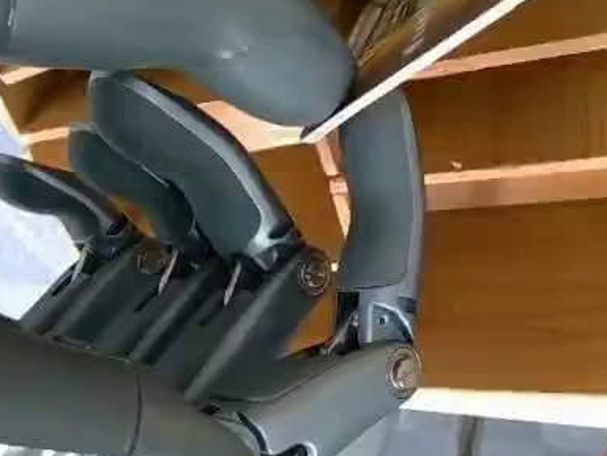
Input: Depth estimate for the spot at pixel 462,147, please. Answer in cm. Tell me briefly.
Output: Maybe 16.3 centimetres.
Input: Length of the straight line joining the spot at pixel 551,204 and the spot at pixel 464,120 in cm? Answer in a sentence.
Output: I get 5.4 centimetres.
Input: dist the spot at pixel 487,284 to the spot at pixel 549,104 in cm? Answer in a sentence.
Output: It comes to 5.9 centimetres.
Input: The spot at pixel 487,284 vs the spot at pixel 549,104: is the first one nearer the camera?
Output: no
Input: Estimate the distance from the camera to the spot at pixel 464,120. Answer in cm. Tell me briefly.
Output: Depth: 16.9 centimetres.
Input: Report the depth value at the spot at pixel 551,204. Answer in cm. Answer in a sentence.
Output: The spot at pixel 551,204 sits about 20.5 centimetres away.
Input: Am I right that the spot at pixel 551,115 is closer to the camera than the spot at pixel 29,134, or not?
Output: yes
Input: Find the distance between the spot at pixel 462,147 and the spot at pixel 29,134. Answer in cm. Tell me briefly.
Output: Estimated: 13.0 centimetres.
